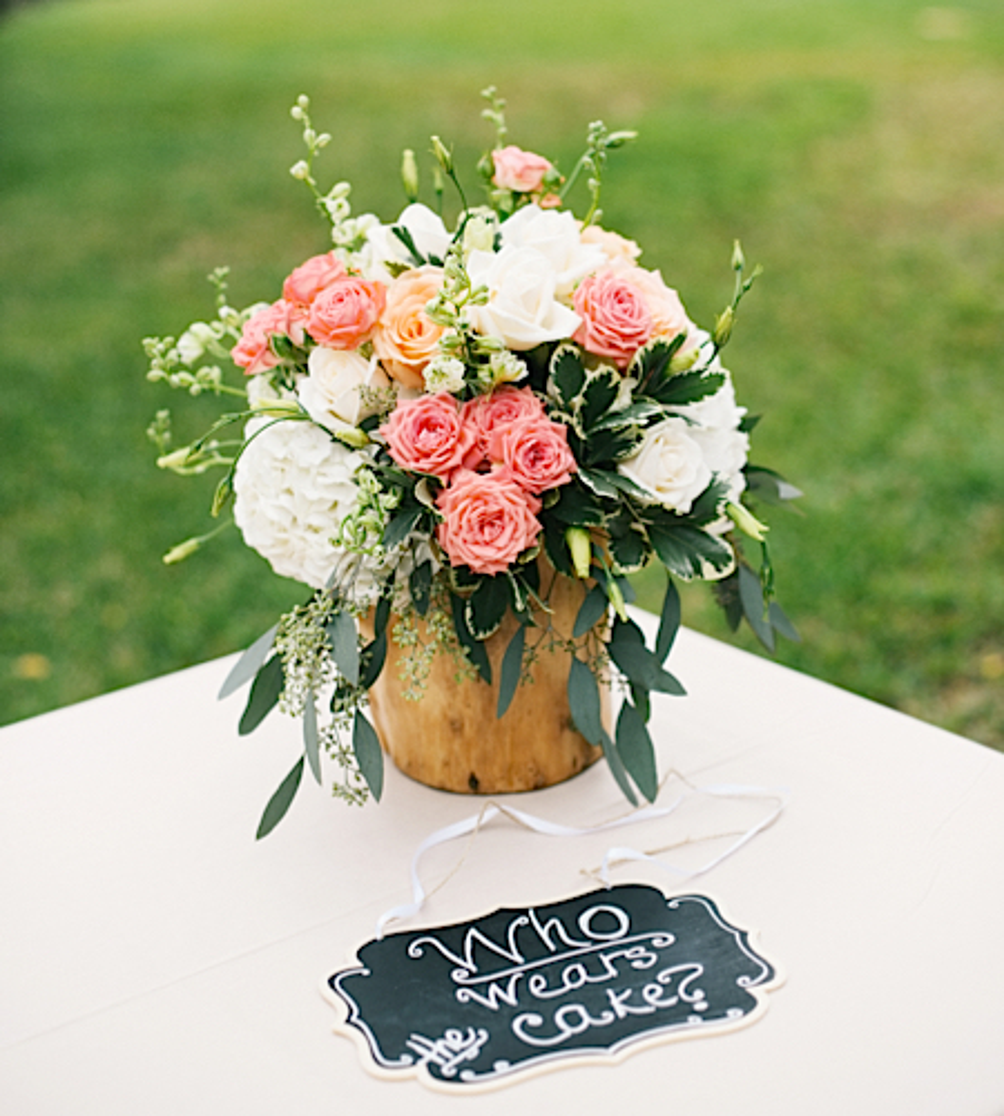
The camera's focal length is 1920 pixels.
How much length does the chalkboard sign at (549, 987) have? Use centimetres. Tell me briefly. The maximum extent of the chalkboard sign at (549, 987) is roughly 21.6 cm.
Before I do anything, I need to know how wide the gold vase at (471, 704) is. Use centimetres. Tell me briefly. The real-world width of the gold vase at (471, 704) is close to 13.9 cm.
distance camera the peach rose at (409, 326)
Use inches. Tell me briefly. The peach rose at (409, 326) is at a depth of 40.4 in.
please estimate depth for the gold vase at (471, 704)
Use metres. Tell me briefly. From the lens, the gold vase at (471, 704) is about 1.107 m away.
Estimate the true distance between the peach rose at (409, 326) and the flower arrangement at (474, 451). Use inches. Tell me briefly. Between the peach rose at (409, 326) and the flower arrangement at (474, 451), the distance is 3.0 in.
